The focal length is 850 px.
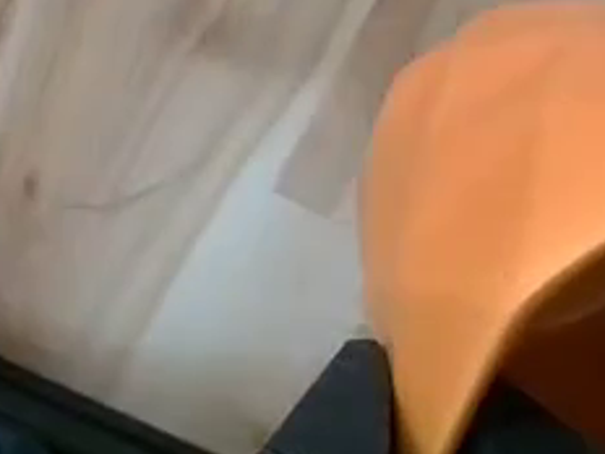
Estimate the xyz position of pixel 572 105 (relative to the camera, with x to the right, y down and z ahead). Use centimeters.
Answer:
(3.1, -1.4, 9.6)

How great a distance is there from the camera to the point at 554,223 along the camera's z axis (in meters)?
0.080

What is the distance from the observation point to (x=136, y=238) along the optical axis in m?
0.231

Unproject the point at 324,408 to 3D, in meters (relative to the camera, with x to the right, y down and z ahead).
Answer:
(0.002, 0.018, 0.084)

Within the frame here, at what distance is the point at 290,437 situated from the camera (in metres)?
0.078

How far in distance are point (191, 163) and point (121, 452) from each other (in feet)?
0.283

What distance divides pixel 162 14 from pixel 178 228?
2.22 inches

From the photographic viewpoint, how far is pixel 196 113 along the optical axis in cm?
21.7

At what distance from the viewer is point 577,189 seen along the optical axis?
81mm

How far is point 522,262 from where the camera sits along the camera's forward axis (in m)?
0.079

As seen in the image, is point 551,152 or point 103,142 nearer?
point 551,152

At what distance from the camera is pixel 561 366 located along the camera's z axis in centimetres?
14.4

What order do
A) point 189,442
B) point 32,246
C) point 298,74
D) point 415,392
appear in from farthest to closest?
point 189,442 > point 32,246 > point 298,74 > point 415,392

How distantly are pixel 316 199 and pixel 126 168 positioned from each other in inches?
1.99

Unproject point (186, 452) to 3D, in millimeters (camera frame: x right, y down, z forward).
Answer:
(-34, 67, 252)

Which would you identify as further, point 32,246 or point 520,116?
point 32,246

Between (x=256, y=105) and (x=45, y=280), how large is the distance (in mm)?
79

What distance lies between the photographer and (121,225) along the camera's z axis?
9.06 inches

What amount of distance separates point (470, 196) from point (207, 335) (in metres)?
0.154

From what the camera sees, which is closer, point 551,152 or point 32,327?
point 551,152

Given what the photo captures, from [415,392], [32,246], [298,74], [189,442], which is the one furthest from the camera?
[189,442]

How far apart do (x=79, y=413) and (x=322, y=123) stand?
0.110m

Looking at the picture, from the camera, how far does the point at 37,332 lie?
0.244 meters
